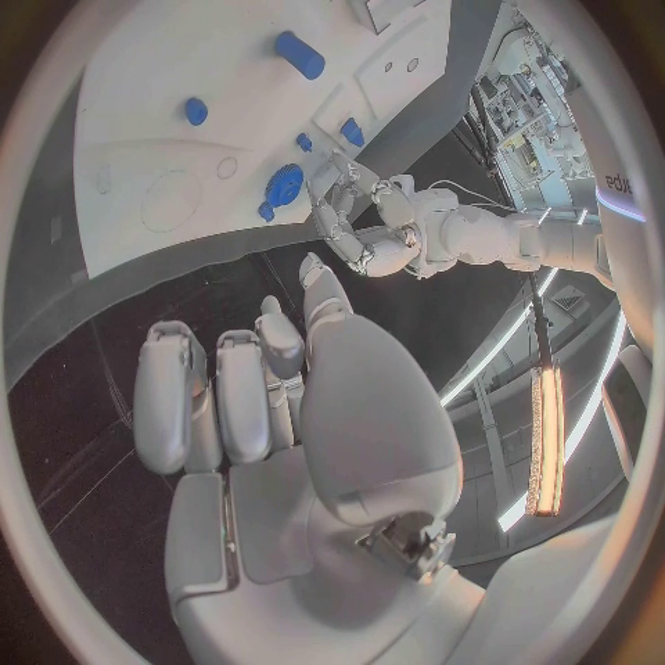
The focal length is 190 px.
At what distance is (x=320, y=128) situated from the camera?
0.18 meters

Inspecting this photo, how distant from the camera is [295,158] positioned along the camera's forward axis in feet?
0.69

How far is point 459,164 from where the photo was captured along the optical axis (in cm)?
48.5

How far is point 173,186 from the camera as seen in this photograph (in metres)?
0.12

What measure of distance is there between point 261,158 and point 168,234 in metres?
0.13

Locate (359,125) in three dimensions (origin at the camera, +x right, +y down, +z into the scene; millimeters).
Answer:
(51, -251, 215)

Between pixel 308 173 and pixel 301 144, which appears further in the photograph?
pixel 308 173

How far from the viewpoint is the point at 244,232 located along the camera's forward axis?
27.4 centimetres

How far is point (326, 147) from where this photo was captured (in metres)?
0.23

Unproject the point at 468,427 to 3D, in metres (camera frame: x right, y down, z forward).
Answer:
(2.091, 1.127, 2.113)

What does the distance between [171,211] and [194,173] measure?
40 mm

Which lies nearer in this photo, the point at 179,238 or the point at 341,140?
the point at 179,238

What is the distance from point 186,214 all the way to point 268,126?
11.4 cm

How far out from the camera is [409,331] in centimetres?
94.1

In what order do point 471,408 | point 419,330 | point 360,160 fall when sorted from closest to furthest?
point 360,160
point 419,330
point 471,408

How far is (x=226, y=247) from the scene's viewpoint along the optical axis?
268mm

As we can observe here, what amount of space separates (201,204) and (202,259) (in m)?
0.10

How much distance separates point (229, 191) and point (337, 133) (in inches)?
6.30

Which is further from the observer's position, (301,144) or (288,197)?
(288,197)

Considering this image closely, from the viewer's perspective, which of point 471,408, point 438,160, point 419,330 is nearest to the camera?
point 438,160

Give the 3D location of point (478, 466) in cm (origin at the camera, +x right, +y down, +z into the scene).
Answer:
(202.7, 143.6, 172.8)

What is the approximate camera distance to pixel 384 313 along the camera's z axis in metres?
0.91

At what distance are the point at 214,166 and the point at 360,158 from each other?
29.9 cm
